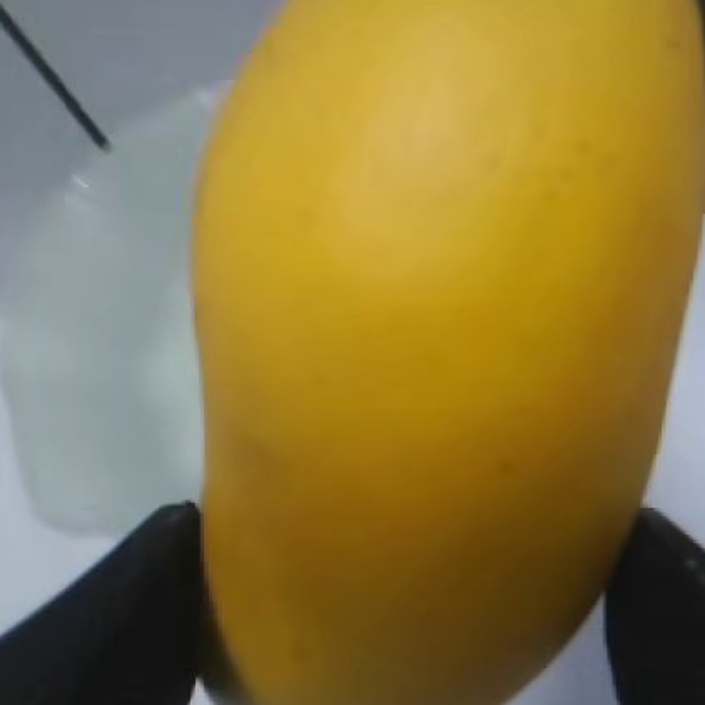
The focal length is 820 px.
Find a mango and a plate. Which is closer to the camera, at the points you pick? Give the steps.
Mango: at (436, 308), depth ≈ 7.4 cm
Plate: at (104, 376), depth ≈ 33.0 cm
Compare the depths: 7.4 < 33.0
Closer to the camera: mango
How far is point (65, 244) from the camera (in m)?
0.334
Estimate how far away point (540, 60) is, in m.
0.074
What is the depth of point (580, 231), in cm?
7.5
